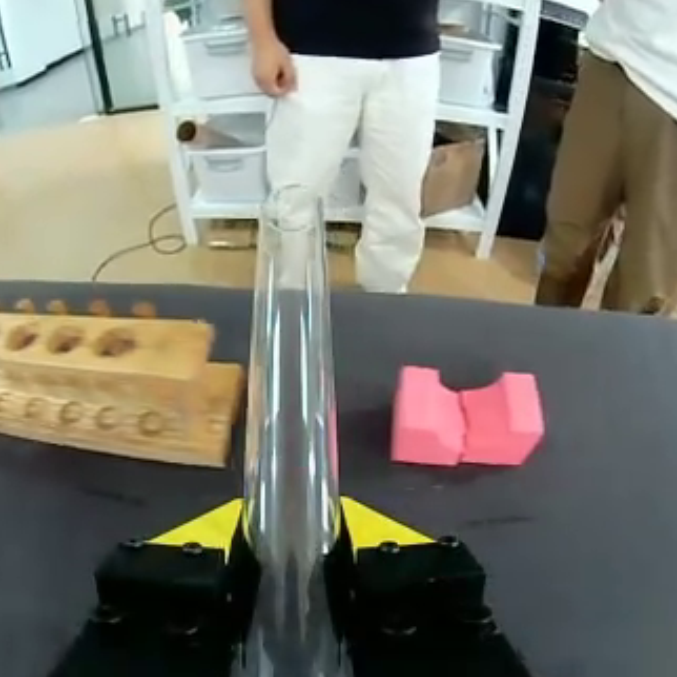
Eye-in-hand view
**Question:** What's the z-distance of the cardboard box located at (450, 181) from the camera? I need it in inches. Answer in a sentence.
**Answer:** It's 56.5 in away.

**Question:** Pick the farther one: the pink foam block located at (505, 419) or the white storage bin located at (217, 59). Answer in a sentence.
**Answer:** It would be the white storage bin.

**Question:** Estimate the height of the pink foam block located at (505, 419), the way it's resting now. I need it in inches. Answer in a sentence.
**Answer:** It's 1.6 in tall.

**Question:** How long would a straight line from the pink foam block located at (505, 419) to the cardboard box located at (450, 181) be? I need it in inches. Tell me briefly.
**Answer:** Straight line: 55.6 in.

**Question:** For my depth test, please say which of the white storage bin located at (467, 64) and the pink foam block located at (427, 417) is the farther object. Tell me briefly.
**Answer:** the white storage bin

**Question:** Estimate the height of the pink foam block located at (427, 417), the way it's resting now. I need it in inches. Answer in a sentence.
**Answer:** It stands 1.5 in high.

